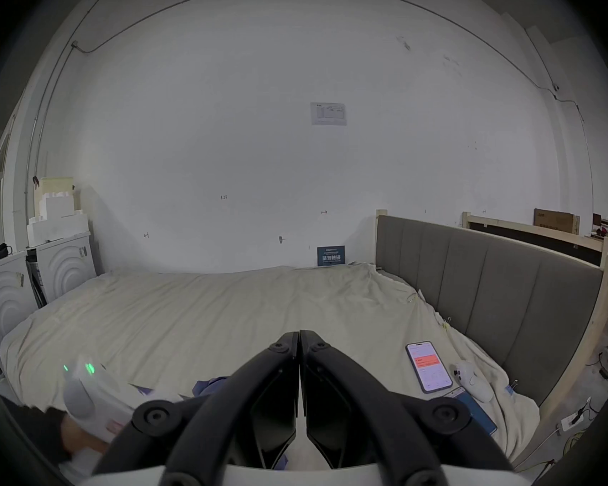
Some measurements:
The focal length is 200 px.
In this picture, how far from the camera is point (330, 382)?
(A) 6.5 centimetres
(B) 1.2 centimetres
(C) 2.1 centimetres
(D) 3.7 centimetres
A
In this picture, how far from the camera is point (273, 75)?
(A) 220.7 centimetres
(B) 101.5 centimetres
B
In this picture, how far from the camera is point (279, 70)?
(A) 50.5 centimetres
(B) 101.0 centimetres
B
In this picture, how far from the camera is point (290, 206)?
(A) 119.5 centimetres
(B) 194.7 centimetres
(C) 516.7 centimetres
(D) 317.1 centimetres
A
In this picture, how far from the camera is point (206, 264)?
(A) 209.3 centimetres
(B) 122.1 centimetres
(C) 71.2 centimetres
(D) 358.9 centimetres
B
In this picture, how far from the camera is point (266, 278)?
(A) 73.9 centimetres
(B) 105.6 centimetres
B
